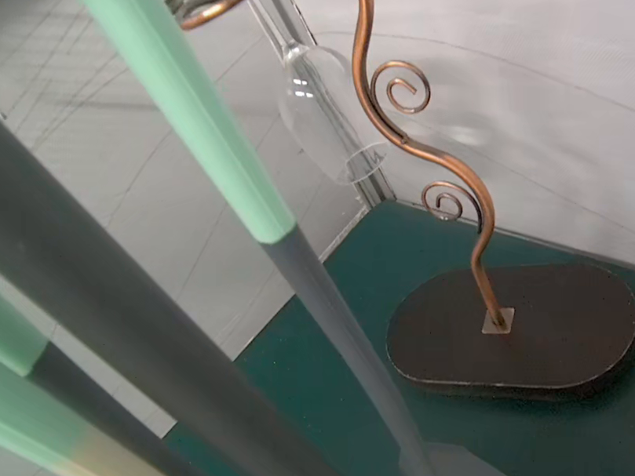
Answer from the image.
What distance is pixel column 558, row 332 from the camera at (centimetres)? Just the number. 40.4
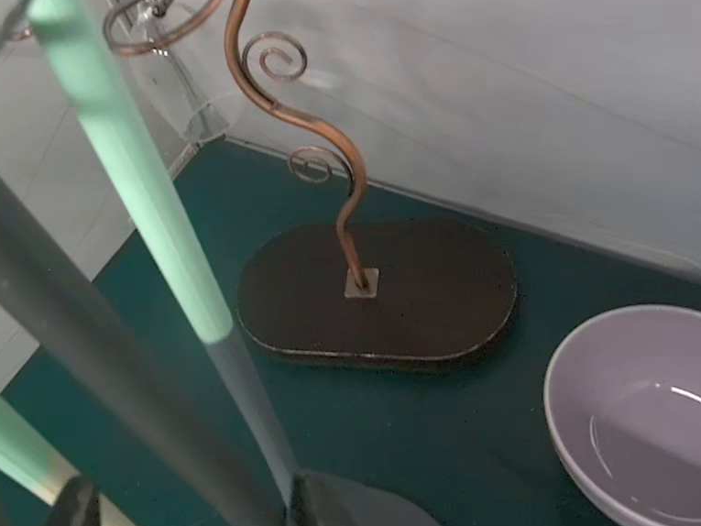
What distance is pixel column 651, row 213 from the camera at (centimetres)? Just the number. 50.4
